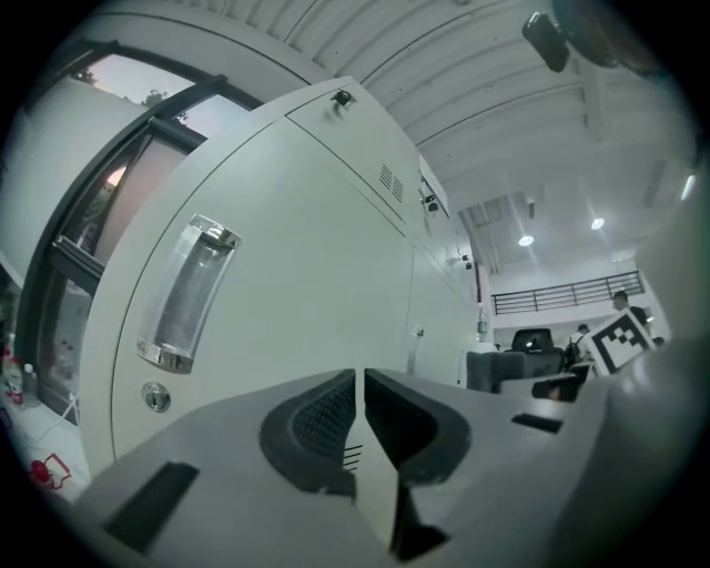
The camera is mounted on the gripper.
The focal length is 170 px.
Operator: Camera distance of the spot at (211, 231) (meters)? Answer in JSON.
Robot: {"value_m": 0.099}
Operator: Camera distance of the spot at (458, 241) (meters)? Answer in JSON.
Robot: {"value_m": 0.610}
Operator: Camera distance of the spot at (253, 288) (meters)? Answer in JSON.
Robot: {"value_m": 0.118}
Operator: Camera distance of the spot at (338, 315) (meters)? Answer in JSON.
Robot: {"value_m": 0.169}
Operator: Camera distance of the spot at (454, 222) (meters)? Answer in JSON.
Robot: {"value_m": 0.617}
